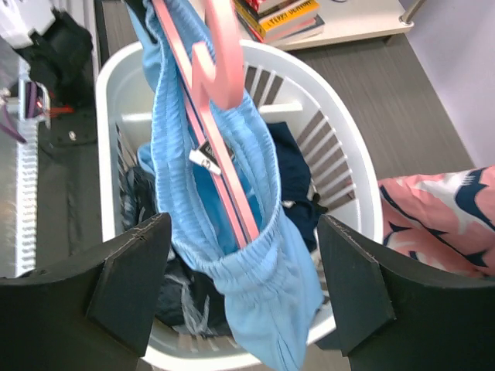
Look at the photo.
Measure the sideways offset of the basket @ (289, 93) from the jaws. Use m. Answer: Right by 0.066m.
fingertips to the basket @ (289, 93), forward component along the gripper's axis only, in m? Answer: Around 0.336m.
